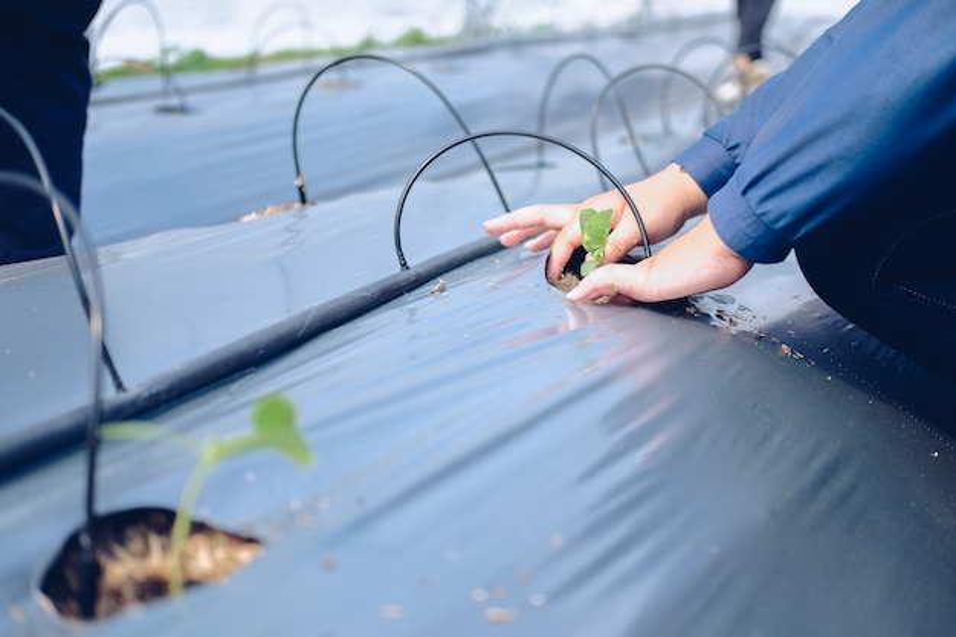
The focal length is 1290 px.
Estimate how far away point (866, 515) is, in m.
1.505
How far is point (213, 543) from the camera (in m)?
1.297
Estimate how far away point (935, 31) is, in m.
1.508
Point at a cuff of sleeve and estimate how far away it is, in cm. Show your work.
Position in the image: (746, 228)
Edge pixels: (710, 197), (782, 260)
Size in pixels = √((782 - 710)² + (260 - 197)²) = 96 px
Actual size ≈ 12.0 cm
Depth = focal length × actual size / size in pixels = 1290 × 12.0 / 96 = 161.2 cm
